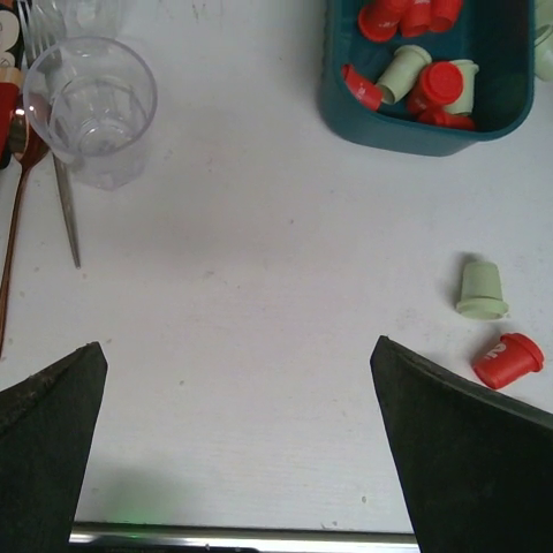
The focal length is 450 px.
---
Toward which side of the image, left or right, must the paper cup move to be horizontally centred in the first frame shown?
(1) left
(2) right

1

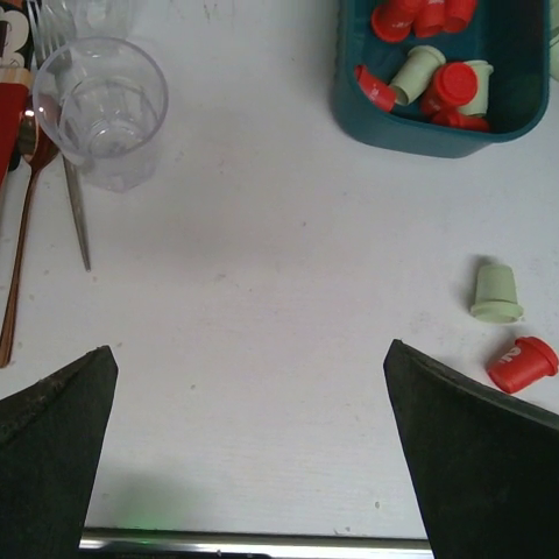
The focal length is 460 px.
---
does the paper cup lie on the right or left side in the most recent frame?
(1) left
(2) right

2

